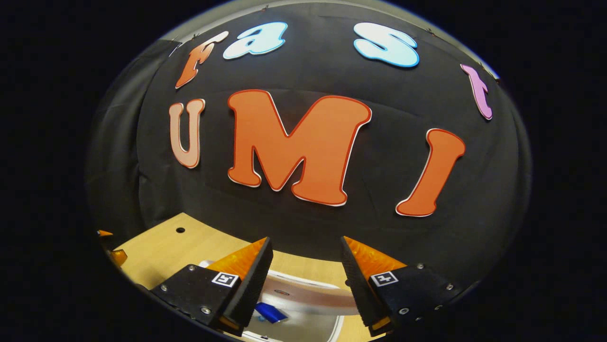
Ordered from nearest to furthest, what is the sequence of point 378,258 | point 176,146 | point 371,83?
point 378,258
point 371,83
point 176,146

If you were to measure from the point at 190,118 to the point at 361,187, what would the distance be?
63.3 cm

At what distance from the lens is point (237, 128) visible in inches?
14.90

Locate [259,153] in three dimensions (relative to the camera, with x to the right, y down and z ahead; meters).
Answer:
(-0.121, -0.066, 0.393)

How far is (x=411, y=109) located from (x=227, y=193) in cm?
63.6

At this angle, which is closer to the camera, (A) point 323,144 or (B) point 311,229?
(A) point 323,144

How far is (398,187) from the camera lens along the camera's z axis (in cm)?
35.0

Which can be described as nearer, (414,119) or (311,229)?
(414,119)

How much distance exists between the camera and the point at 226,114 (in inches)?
14.66

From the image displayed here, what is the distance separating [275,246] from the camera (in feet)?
1.848

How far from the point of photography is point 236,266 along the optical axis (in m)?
0.084

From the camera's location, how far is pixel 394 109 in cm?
27.7

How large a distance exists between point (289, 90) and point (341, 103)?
0.130 m

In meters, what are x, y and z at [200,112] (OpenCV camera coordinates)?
(-0.359, -0.245, 0.388)

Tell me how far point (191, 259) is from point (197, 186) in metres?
0.379

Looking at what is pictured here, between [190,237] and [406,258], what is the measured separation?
102.6cm

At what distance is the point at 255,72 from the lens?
313mm

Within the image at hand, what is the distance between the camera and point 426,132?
0.275 metres

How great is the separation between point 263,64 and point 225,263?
475 millimetres

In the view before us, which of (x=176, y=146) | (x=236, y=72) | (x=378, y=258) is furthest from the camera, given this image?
(x=176, y=146)

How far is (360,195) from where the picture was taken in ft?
1.261

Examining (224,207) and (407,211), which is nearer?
(407,211)

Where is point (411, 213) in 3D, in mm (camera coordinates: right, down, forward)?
(325, 130, 369)
